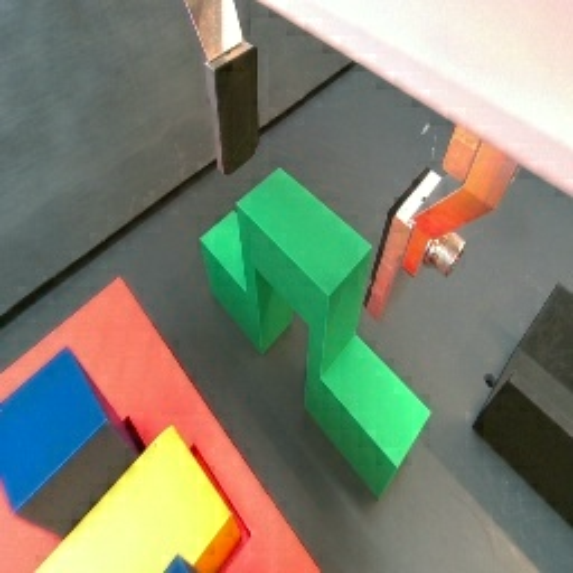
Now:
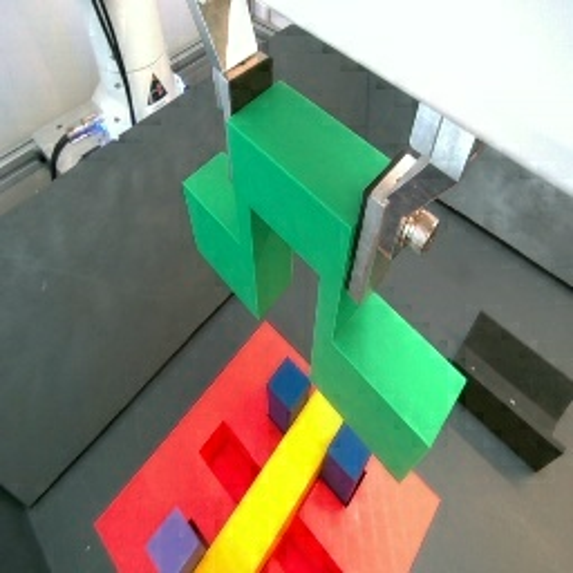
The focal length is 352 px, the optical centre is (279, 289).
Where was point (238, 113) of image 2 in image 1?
moved
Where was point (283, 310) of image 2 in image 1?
[191, 270]
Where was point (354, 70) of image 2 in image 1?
out of view
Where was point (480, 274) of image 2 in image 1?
[544, 228]
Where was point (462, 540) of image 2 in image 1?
out of view
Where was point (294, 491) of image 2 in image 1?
out of view
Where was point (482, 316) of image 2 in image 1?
[558, 294]
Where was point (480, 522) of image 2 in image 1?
out of view
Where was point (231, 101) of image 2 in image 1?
moved
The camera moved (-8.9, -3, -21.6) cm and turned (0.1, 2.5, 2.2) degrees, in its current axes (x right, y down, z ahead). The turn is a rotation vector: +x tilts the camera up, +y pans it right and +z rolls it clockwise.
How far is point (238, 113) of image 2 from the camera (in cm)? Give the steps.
In image 1: it moved, so can't triangulate
Depth by eye ~ 15.2 cm
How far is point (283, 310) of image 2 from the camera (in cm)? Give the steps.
In image 1: (191, 270)
Lens distortion: small
Without the rotation = (191, 270) rotated by (-0.1, -2.5, -2.2) degrees = (174, 274)
Shift in x = 174 - 283 = -109 px
Pixels from centre = 174 - 279 = -105 px
Depth = (focal length * move right - pixels from centre * move ahead) / shift = (352 * (-8.9) - (-105) * (-21.6)) / (-109) = (-3132.8 - 2268) / (-109) = -5400.8 / (-109) = 49.5 cm
